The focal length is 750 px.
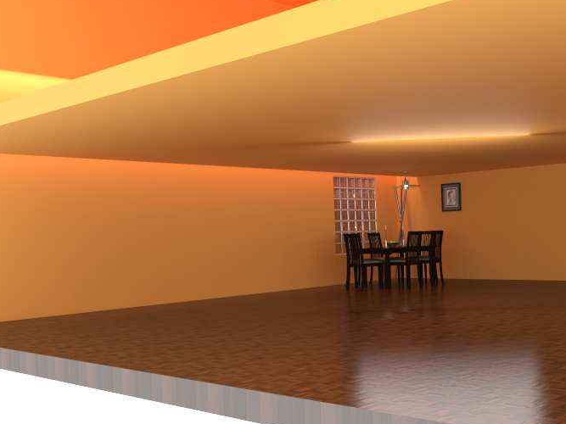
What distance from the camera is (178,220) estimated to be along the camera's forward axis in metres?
9.65

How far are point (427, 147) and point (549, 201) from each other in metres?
3.64

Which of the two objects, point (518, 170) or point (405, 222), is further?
point (405, 222)

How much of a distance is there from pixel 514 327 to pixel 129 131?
355cm

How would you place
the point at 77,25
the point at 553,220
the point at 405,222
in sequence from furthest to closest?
the point at 405,222
the point at 553,220
the point at 77,25

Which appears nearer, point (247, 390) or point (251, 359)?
point (247, 390)

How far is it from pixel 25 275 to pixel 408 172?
19.7 feet

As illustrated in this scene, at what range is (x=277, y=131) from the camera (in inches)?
261

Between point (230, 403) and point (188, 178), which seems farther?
point (188, 178)

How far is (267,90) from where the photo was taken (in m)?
4.78

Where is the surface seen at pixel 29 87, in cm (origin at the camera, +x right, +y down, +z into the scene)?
(-274, -134, 832)

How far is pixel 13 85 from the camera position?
8197 millimetres

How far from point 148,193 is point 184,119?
12.1 feet

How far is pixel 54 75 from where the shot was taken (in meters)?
8.54

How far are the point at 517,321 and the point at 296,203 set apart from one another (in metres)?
5.36

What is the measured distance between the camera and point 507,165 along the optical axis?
11.0 m

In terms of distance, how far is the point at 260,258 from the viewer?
1064cm

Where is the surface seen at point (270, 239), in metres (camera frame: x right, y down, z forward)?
(-0.18, 0.40, 10.79)

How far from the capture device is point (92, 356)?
17.2 feet

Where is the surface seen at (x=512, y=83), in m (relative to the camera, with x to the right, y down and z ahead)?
(1.46, -0.82, 4.79)

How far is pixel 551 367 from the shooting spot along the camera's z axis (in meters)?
4.16

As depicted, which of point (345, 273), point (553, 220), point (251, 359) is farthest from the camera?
point (345, 273)

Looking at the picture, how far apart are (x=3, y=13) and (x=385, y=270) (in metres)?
5.82
